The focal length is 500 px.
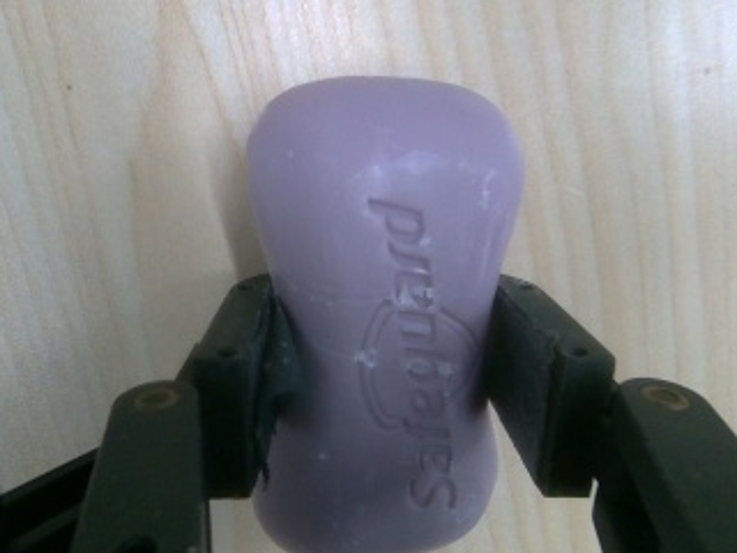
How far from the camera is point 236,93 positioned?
0.336 feet

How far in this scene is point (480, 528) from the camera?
143mm

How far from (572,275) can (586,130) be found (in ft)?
0.122

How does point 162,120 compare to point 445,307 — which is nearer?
point 445,307

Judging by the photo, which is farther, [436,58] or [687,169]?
[687,169]

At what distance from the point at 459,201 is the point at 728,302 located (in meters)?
0.125

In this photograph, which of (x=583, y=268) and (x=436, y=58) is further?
(x=583, y=268)

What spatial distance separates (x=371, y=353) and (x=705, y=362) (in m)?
0.128

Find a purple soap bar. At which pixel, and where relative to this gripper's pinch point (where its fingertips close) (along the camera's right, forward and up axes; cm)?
[385, 286], offset (0.1, -3.7, 0.5)

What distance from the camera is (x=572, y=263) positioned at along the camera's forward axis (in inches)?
5.33

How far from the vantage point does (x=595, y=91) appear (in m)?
0.128

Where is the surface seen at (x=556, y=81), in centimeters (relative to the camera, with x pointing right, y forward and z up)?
(4.5, 12.4, 4.7)

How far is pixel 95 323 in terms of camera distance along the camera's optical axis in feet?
0.335

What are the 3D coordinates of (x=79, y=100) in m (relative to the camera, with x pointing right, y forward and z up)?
(-0.056, 0.094, 0.034)

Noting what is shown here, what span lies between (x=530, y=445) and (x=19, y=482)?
4.14 inches

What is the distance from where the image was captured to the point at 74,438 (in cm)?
10.5

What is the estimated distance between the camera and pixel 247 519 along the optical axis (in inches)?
4.18

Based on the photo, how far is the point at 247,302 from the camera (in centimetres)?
8.2
